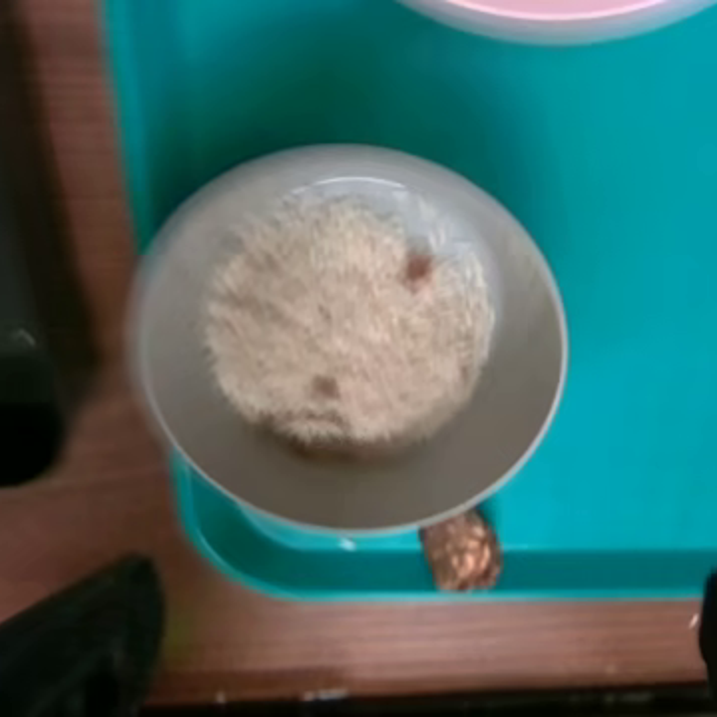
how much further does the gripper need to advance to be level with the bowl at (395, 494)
11 centimeters.

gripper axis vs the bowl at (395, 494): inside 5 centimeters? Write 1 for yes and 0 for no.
0

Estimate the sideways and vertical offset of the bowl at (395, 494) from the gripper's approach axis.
1 centimeter left, then 6 centimeters down.

